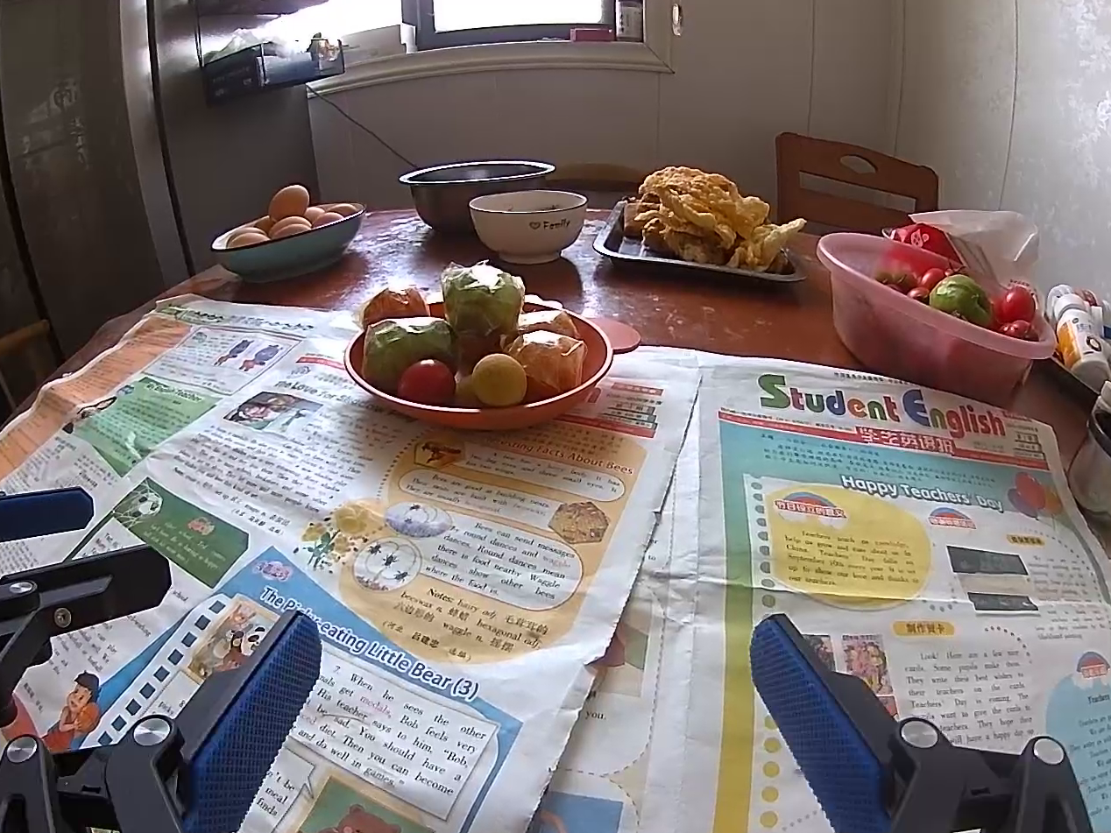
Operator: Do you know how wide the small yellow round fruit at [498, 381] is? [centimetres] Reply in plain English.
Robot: In reality, the small yellow round fruit at [498, 381] is 2.5 cm wide.
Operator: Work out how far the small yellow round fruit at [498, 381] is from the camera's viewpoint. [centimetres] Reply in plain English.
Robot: The small yellow round fruit at [498, 381] sits 24.3 cm from the camera.
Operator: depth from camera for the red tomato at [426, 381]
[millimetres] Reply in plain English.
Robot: In camera coordinates, the red tomato at [426, 381] has a depth of 263 mm.
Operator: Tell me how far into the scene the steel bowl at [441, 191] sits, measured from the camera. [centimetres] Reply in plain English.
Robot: The depth of the steel bowl at [441, 191] is 53.3 cm.
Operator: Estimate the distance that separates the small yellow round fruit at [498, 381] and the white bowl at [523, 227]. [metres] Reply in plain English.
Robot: Between the small yellow round fruit at [498, 381] and the white bowl at [523, 227], the distance is 0.272 m.
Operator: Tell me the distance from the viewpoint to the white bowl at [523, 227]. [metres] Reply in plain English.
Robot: The z-distance from the camera to the white bowl at [523, 227] is 0.449 m.
